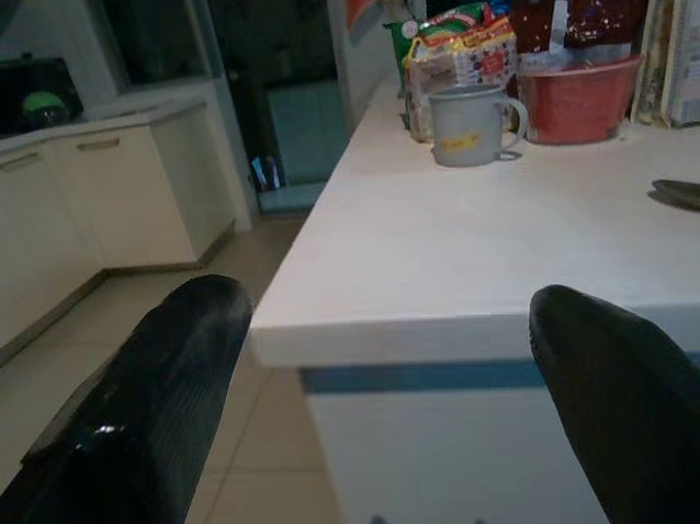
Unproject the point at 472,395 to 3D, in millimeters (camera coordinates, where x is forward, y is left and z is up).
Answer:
(292, -81, -88)

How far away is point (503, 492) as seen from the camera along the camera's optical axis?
13.46 inches

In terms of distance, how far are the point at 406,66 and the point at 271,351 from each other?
46.2cm

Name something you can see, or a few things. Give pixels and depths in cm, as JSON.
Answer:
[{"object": "counter", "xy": [459, 251], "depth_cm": 32.5}]

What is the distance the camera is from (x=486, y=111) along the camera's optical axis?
1.542 feet

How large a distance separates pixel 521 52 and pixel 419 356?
487 millimetres

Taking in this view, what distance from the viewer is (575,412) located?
0.269 feet

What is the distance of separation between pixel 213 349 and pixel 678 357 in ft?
0.251

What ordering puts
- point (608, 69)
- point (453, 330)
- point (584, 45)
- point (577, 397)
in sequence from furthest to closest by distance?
point (584, 45)
point (608, 69)
point (453, 330)
point (577, 397)

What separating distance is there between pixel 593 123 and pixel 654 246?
258mm

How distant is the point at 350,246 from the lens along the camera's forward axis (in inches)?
14.35

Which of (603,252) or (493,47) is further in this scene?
(493,47)

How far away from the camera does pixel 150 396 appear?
6.2cm

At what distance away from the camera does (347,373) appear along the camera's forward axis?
11.55 inches

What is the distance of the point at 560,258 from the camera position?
0.293 m

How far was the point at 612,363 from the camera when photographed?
0.233 feet

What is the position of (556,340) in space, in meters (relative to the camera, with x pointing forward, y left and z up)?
(0.089, -0.042, -0.016)

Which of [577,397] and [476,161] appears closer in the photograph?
[577,397]
